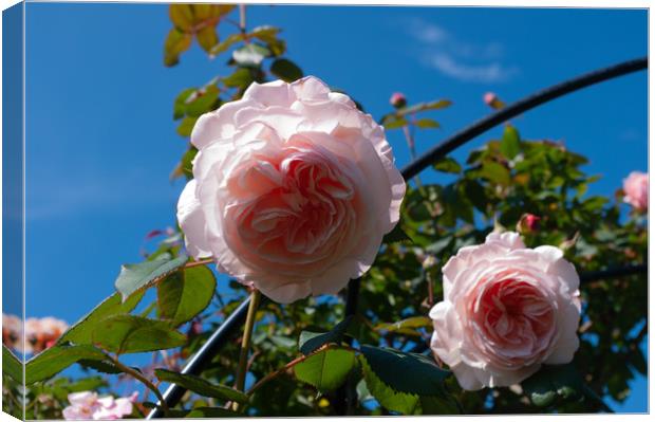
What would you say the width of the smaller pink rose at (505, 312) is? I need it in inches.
4 inches

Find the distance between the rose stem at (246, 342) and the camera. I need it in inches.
22 inches

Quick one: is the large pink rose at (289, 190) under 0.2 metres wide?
Yes

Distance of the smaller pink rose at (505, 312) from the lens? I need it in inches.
28 inches

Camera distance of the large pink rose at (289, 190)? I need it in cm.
49 centimetres

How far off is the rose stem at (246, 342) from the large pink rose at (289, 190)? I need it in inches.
4 inches

